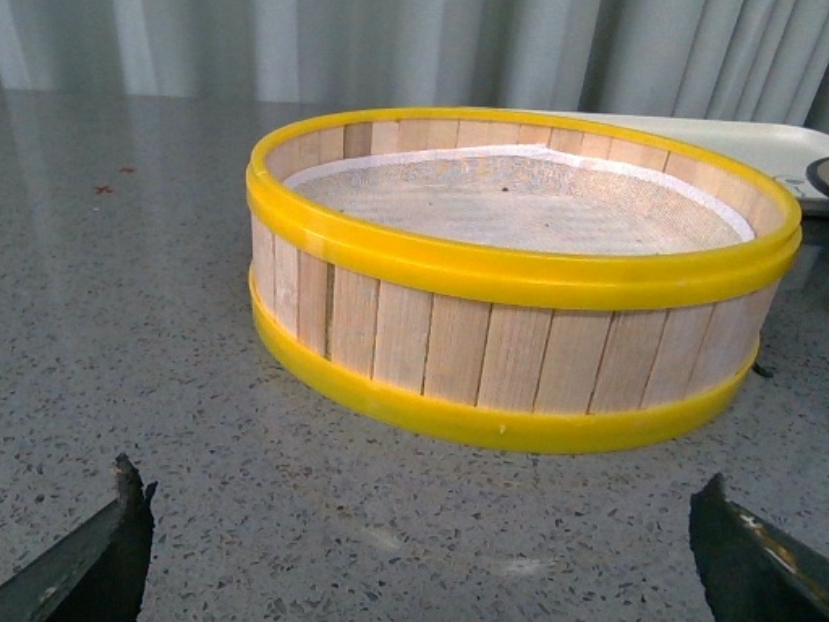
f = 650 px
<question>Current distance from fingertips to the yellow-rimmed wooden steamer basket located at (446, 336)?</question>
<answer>4.1 inches</answer>
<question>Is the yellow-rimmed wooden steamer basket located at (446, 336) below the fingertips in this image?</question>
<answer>no</answer>
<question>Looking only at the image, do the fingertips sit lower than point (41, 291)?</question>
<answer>yes</answer>
